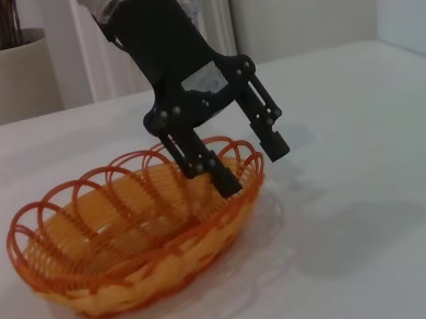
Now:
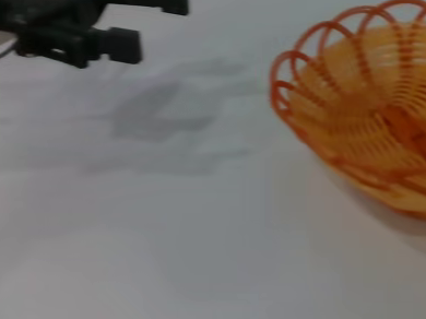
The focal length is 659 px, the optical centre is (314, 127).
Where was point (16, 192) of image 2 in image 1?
hidden
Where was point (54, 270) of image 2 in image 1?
out of view
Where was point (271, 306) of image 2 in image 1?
out of view
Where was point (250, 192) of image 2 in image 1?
out of view
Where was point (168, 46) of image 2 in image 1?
hidden
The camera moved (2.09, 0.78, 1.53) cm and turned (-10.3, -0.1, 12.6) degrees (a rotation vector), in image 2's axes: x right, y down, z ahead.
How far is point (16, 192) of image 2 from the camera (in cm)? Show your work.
Match in image 1: hidden, so can't triangulate
Depth by eye ≈ 45.1 cm
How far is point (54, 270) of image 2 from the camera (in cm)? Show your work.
Match in image 1: out of view, so can't triangulate
Depth by eye ≈ 37.0 cm
